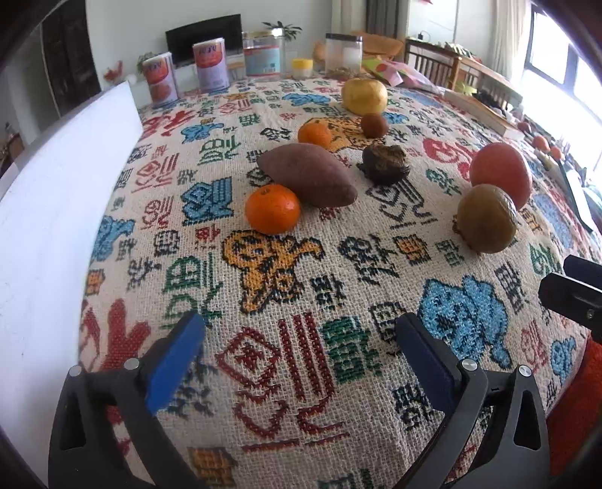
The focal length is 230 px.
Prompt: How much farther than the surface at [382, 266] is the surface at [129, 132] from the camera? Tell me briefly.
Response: Around 96 mm, I think.

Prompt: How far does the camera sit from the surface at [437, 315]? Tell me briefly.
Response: Depth: 111 mm.

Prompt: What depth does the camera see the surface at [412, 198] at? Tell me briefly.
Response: 168 mm, roughly.

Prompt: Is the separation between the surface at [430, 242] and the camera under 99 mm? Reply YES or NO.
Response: NO

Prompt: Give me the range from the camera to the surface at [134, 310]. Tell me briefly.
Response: Close to 114 mm.

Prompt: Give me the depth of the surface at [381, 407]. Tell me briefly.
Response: Looks like 85 mm.

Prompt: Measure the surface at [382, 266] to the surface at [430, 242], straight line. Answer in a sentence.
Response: It comes to 44 mm.

